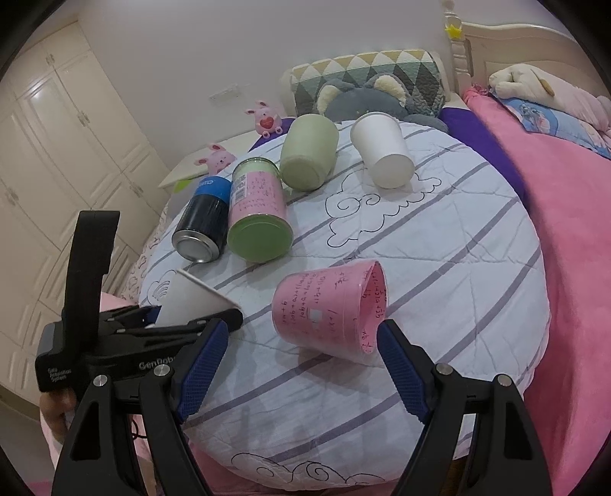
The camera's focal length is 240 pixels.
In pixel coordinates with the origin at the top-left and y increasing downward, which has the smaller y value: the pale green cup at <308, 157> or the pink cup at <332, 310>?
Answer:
the pale green cup
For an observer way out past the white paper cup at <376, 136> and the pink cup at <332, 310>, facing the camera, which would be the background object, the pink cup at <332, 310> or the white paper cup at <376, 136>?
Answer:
the pink cup
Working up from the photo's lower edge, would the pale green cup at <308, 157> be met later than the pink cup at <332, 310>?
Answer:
yes
